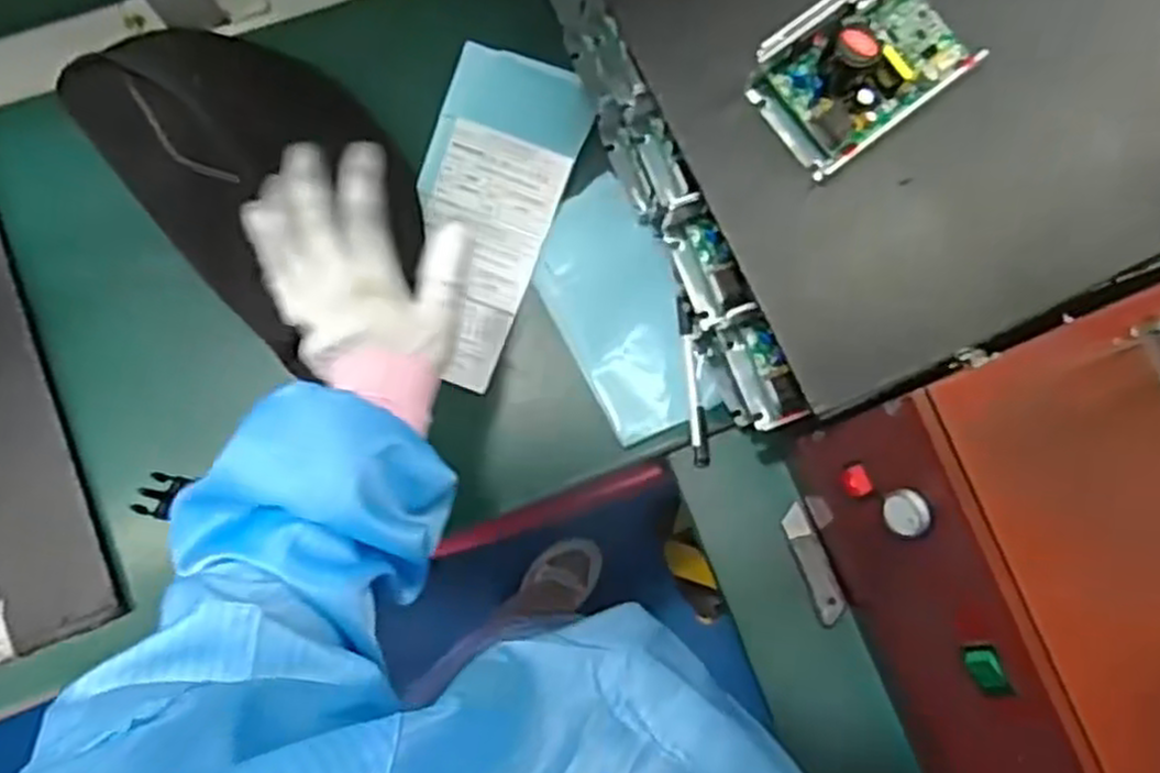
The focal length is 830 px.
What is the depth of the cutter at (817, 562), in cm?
57.8
